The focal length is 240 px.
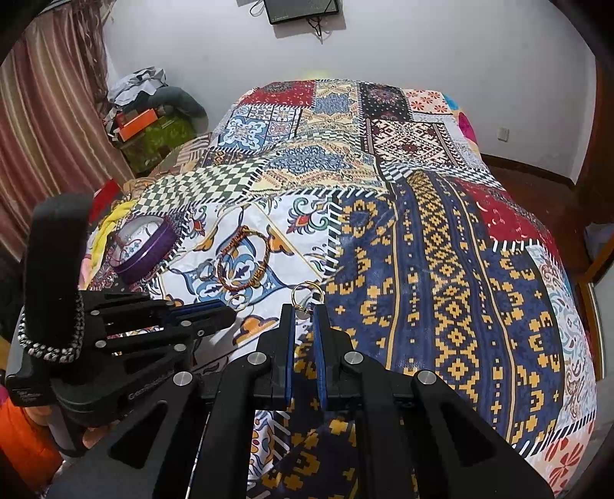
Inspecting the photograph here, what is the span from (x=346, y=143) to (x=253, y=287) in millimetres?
345

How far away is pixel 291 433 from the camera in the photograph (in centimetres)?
10.6

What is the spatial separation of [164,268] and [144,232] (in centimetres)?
8.1

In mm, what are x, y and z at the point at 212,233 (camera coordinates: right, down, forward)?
(-101, -25, 266)

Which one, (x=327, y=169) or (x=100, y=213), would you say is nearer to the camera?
(x=327, y=169)

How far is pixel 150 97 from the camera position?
1091 millimetres

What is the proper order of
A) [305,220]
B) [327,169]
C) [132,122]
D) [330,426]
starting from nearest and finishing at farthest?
[330,426] → [305,220] → [327,169] → [132,122]

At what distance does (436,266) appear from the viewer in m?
0.141

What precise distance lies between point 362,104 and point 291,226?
0.529 metres

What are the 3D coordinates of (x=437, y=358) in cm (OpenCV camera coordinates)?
(6.6, 5.0, 9.2)

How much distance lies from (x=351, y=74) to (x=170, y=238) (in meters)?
1.391

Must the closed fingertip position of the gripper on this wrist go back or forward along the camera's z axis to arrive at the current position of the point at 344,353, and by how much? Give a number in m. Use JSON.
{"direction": "back", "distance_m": 0.046}

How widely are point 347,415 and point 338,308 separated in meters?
0.082

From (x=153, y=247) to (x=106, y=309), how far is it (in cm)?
15.2

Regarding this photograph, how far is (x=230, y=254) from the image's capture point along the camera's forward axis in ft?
0.807

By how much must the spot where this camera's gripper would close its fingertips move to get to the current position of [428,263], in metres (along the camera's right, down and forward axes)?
(0.088, -0.030, 0.017)

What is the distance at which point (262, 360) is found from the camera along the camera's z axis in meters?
0.076

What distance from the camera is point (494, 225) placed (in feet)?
0.520

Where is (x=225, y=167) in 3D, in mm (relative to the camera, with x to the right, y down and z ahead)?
(-119, -138, 350)

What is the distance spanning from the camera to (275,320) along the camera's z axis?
0.638ft

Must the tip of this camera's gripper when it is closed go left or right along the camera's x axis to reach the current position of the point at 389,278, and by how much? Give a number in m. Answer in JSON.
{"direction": "right", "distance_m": 0.061}

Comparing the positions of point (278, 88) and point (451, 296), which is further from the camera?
point (278, 88)

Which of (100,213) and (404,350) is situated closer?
(404,350)

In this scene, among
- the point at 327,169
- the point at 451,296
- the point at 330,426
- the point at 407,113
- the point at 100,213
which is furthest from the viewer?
the point at 100,213

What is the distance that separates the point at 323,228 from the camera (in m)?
0.228

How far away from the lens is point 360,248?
0.206m

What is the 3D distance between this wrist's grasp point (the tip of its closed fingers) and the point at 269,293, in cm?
8.9
